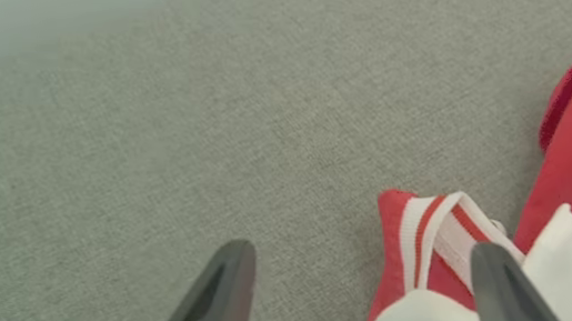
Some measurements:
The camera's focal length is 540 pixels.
Query: whats closer to the camera the spot at pixel x=360, y=317 or the spot at pixel x=258, y=54
Result: The spot at pixel x=360, y=317 sits closer.
Query: Which has the lower depth value, the spot at pixel x=287, y=263 or the spot at pixel x=227, y=101?
Result: The closer one is the spot at pixel x=287, y=263.
Query: Find the distance between the spot at pixel x=192, y=122 and the camera. In centimetres, please. A rough figure will do.
Result: 24cm or so.
Query: Checking: how far is the spot at pixel x=508, y=109 from my camera right now, in centimetres? A rough figure will do.
Result: About 25cm.
Query: Checking: how far is the spot at pixel x=156, y=281 from my camera right now, in centimetres? A rough figure will do.
Result: Roughly 19cm from the viewpoint.
